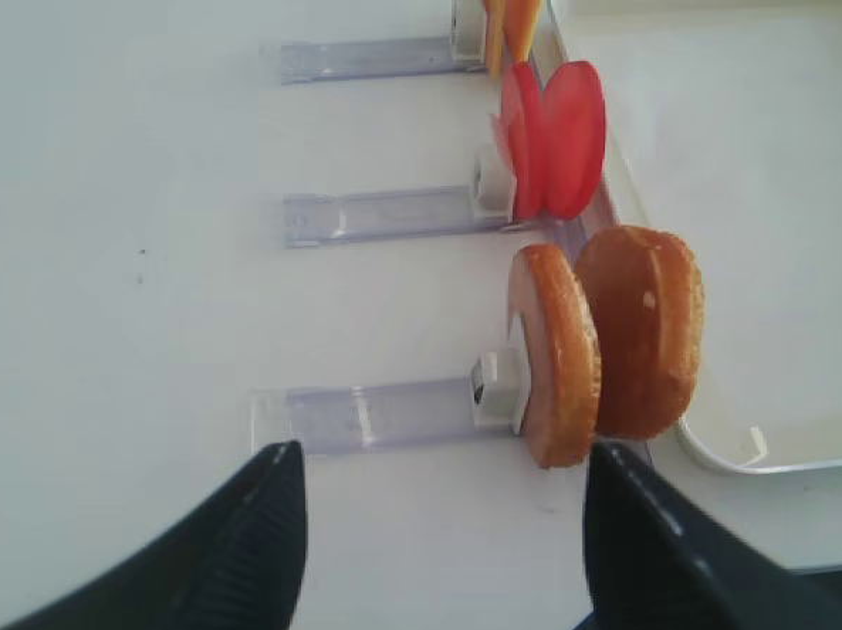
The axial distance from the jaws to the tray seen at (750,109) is 37.0 cm.
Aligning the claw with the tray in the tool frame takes 20.5 cm right and 2.4 cm up.
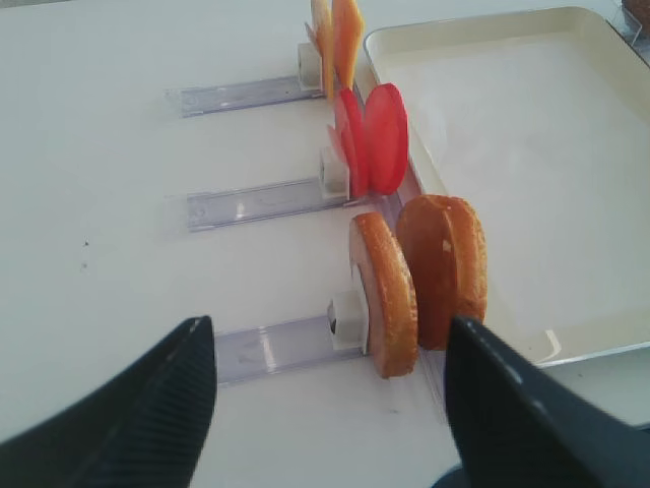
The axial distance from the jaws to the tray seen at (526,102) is 37.8 cm.
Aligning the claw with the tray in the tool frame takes 19.3 cm right and 0.2 cm up.
